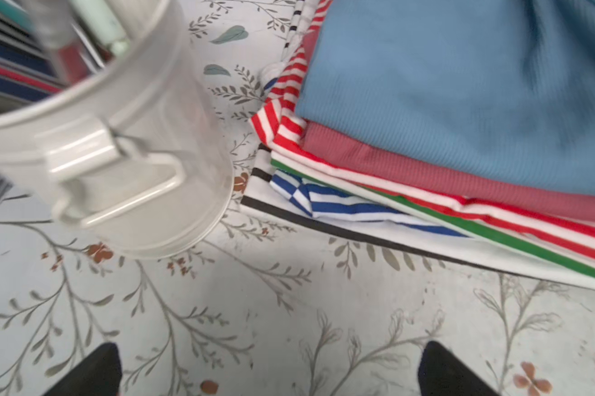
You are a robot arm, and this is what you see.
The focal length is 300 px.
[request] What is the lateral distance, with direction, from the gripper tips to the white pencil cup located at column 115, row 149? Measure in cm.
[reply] left 4.5
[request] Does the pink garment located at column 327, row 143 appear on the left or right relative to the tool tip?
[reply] right
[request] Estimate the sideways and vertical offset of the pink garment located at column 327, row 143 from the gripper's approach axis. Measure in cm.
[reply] right 2.8, up 3.9
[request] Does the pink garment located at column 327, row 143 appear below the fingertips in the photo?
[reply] no
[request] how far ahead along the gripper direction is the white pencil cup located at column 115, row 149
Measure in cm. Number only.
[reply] 2.2
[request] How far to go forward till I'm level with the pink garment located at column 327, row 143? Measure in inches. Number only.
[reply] 3.0
